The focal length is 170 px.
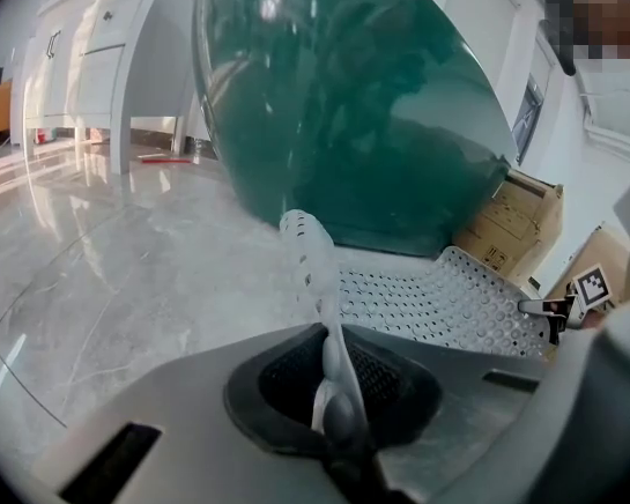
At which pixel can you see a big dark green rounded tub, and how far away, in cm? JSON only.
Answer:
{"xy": [350, 95], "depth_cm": 21.0}

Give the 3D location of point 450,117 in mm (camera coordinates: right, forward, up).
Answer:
(268, 233, 266)

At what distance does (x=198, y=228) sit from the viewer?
1.096ft

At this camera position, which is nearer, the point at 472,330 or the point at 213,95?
the point at 213,95

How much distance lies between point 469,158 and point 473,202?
202mm

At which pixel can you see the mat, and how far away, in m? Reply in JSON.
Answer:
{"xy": [449, 302], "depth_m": 0.407}

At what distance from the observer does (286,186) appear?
1.113ft

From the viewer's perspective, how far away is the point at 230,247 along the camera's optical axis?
324mm

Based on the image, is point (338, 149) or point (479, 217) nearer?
point (338, 149)

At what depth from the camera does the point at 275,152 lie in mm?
288

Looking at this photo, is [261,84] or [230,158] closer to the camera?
[261,84]

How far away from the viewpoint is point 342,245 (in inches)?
18.83

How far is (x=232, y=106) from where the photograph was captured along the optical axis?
234 millimetres

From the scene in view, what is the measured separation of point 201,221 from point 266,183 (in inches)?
6.80

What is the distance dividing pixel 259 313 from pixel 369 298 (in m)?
0.204

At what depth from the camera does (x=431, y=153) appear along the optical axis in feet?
0.955

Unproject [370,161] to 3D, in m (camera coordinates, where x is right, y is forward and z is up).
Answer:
(0.106, 0.300, 0.174)

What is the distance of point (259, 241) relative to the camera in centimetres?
37.3

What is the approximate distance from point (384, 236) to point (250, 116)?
0.428m
